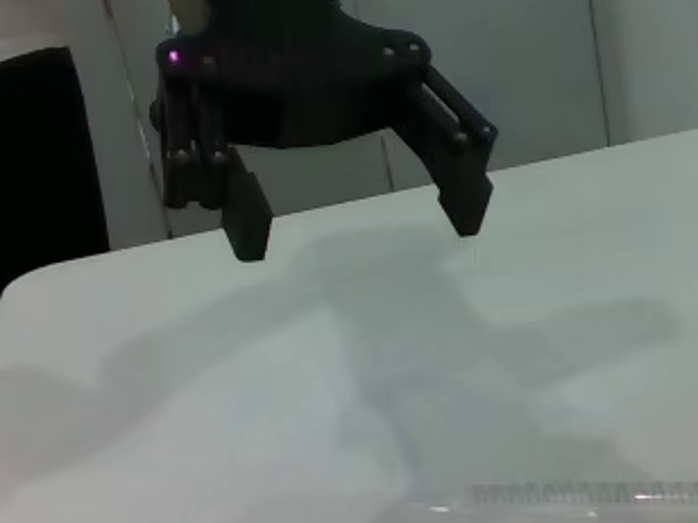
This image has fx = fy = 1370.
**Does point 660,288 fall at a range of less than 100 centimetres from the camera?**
yes

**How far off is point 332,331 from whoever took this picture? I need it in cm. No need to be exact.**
67 centimetres

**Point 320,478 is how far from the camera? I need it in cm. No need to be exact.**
55 centimetres

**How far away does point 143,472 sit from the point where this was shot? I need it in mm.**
579 millimetres

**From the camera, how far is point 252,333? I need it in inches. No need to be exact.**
27 inches

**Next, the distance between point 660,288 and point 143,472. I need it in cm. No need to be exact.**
26 centimetres

